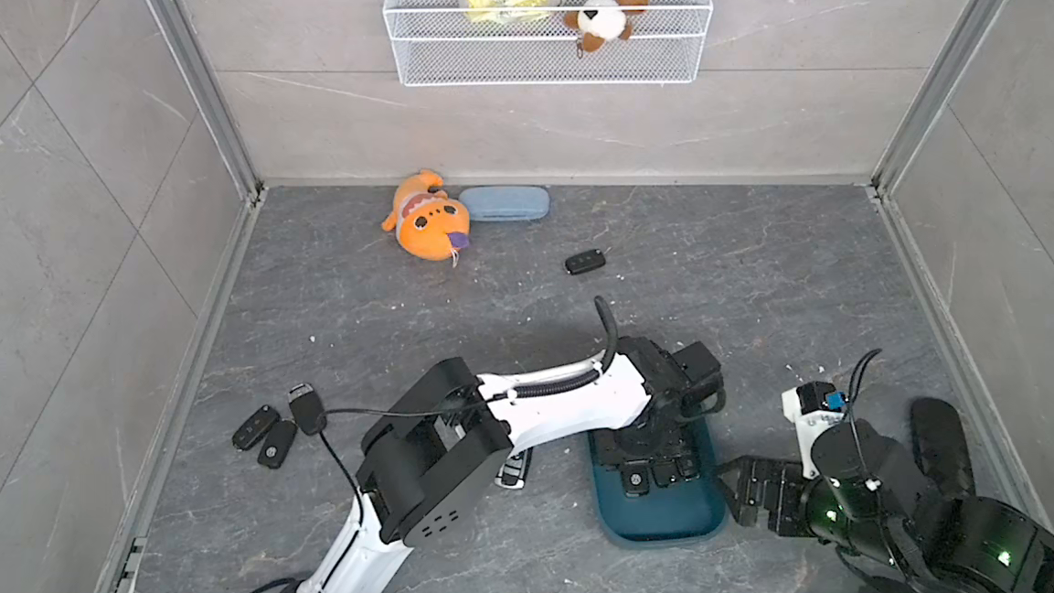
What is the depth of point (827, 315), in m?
1.057
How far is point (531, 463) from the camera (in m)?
0.893
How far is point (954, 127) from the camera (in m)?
1.089
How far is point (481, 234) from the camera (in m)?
1.159
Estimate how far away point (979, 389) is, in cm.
102.1
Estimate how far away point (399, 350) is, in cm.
101.5
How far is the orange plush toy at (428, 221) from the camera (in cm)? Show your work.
Actual span ≈ 12.0 cm
Edges: (401, 247), (454, 195)
Span in the image = √((454 - 401)² + (247 - 195)²) = 74 px
Focal length ≈ 670 px
Depth = focal length × actual span / span in the image = 670 × 12.0 / 74 = 108.6 cm
